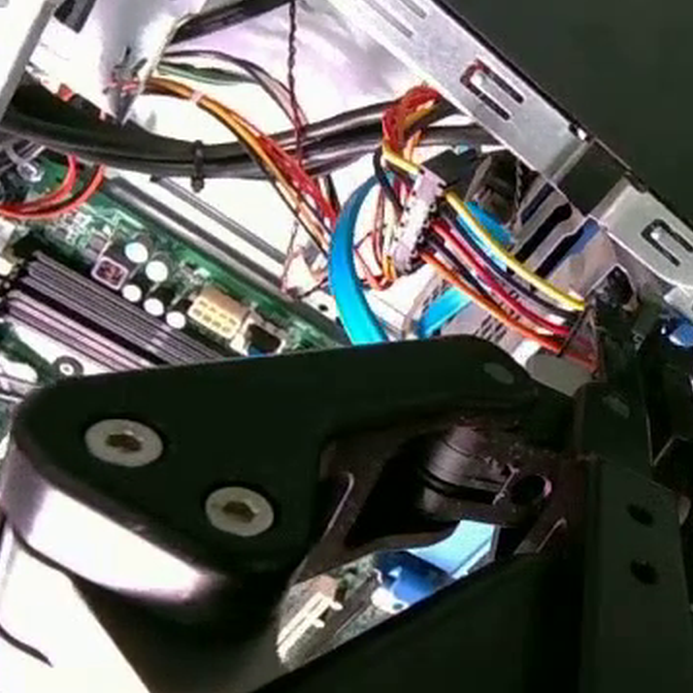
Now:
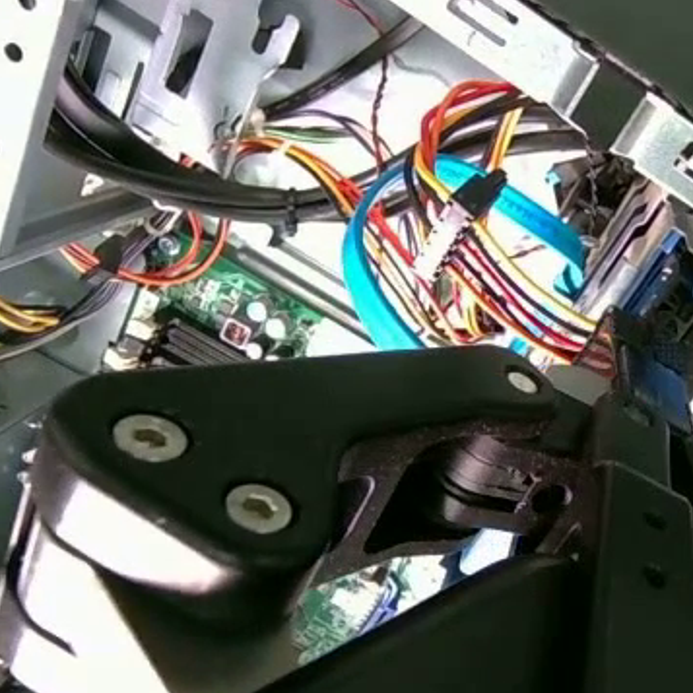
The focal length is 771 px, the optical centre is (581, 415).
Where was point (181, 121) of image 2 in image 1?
[72, 56]
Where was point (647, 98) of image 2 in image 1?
[624, 177]
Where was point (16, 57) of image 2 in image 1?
out of view
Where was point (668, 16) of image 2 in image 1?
[657, 120]
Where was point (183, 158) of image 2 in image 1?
[63, 88]
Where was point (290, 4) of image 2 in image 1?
out of view
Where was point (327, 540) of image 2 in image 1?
on the gripper
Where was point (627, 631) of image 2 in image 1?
on the gripper
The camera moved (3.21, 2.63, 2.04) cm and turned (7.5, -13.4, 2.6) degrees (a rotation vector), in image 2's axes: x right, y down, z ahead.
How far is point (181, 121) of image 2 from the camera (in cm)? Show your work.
Match in image 1: (72, 56)
Lens distortion: too large to triangulate
Depth: about 24.6 cm
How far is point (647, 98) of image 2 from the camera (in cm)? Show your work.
Match in image 1: (624, 177)
Lens distortion: small
Without the rotation = (624, 177) rotated by (-7.5, 13.4, -2.6) degrees = (798, 271)
Disparity in y = 271 - 98 = 173 px
Pixels from centre = 271 - 415 = -144 px
Depth = (focal length * move down - pixels from centre * move ahead) / disparity = (771 * 2.63 - (-144) * 2.04) / 173 = (2027.73 - (-293.76)) / 173 = 2321.49 / 173 = 13.4 cm
